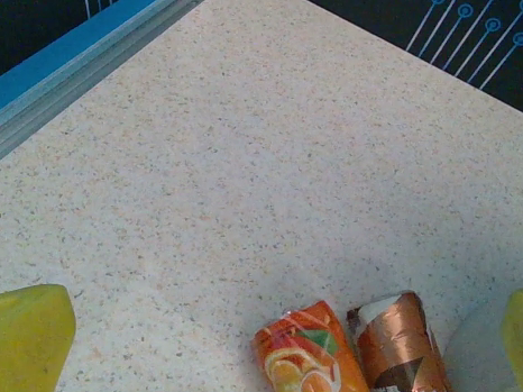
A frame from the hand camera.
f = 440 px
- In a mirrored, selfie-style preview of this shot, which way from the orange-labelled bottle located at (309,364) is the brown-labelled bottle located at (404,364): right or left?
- Left.
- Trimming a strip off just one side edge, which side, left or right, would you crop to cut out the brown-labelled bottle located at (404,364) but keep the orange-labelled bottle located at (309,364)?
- Right.
